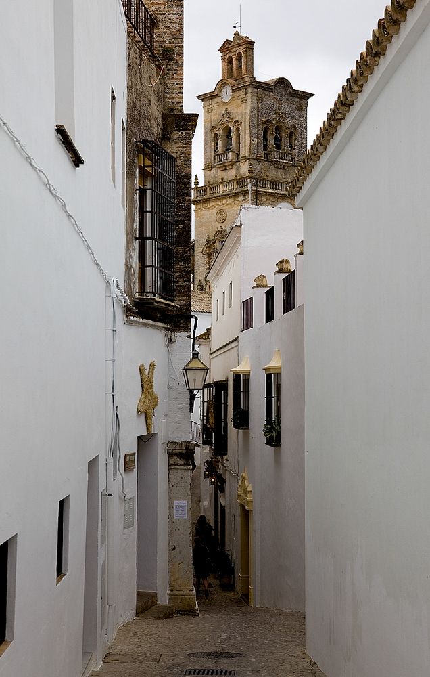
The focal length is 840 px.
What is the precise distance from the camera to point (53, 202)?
5.58m

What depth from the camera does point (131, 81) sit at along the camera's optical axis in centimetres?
1213

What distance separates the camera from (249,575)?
17578 mm

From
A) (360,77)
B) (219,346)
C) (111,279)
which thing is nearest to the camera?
(360,77)

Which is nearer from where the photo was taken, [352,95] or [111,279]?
[352,95]

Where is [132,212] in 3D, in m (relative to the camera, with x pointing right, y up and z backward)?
(-1.19, 1.82, -12.18)

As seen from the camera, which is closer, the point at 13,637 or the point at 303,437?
the point at 13,637

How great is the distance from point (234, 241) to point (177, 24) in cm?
780

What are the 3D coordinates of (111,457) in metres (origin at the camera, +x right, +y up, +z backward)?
(-1.14, -1.31, -9.33)

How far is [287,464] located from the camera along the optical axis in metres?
13.1

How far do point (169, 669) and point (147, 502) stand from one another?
4900mm

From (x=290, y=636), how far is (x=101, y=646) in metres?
3.14

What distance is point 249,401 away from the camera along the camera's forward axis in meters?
17.6

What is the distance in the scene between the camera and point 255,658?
8.99m

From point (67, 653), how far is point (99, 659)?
6.83ft

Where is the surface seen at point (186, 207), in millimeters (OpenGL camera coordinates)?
(-469, 2186, -14102)

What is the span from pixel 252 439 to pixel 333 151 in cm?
996

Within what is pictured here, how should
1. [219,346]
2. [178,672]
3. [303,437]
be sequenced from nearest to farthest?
1. [178,672]
2. [303,437]
3. [219,346]

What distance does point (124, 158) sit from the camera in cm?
1136

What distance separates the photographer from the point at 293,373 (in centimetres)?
1252

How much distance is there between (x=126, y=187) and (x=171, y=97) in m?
3.47

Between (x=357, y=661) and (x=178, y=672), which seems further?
(x=178, y=672)

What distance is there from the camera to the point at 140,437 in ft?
41.1
